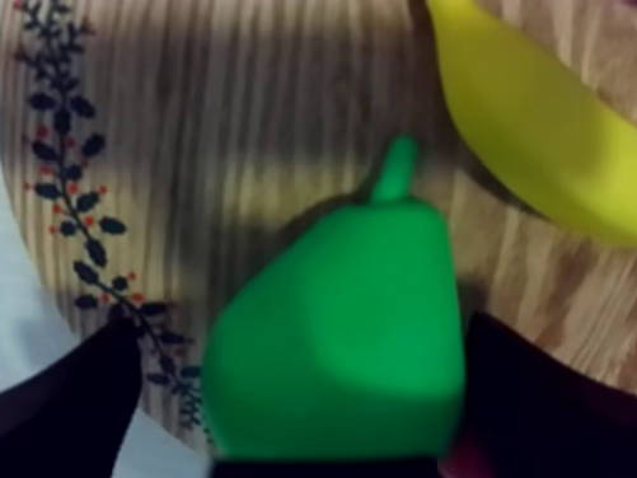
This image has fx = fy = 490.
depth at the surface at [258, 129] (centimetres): 13.1
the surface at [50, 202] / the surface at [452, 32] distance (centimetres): 11.9
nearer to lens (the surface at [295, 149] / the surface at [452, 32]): surface at [452, 32]
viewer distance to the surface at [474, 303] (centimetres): 16.0
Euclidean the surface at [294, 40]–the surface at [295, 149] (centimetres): 3.0
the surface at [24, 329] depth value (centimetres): 15.8
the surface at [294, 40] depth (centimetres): 12.4
